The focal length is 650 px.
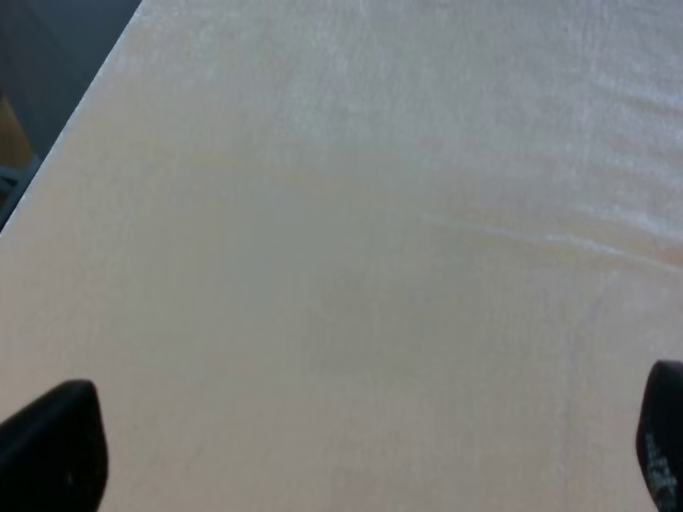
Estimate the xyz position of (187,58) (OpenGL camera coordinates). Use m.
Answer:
(-0.099, 0.125, -0.421)

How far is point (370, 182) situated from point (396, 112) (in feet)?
0.20

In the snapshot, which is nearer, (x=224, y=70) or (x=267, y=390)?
(x=267, y=390)

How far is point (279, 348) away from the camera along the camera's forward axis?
0.31 m

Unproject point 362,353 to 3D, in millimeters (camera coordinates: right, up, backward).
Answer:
(10, -48, -306)

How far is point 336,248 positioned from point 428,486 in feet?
0.42

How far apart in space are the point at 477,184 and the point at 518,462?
159 millimetres

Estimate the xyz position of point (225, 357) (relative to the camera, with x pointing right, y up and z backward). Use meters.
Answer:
(-0.053, -0.049, -0.301)

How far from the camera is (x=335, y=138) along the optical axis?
38.6 centimetres

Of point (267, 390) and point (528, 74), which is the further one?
point (528, 74)

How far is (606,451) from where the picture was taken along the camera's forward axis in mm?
284

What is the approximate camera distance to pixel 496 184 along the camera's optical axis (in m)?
0.37

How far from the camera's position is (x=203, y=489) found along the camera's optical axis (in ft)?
0.88

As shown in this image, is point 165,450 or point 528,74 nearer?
point 165,450

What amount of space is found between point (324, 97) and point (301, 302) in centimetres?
14.9

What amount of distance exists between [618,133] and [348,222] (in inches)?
7.16

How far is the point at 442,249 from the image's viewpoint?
0.34m

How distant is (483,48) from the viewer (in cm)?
44.5

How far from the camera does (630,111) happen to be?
0.41 meters

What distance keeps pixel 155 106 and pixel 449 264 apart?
0.657ft

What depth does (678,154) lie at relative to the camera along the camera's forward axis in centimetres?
39.1
